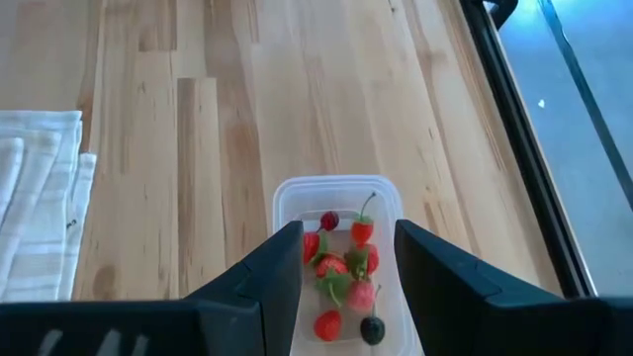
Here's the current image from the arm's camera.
Question: How far are the tupperware seen at (286, 198) and point (482, 112) from each other?
Answer: 28.6 cm

Question: Is it more than 20 cm from the camera to the tupperware seen at (286, 198)?
Answer: yes

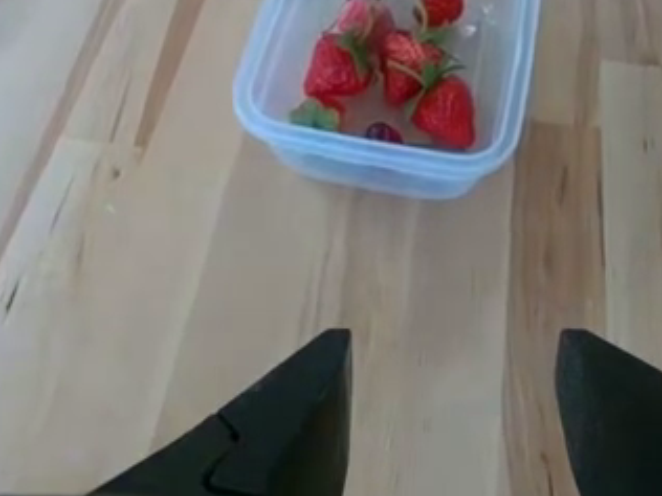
Question: How far are the produce seen at (396, 74) and the tupperware seen at (380, 168) from each other?
Answer: 6.0 cm

Question: Is it more than 15 cm from the camera to point (566, 114)?
Answer: yes

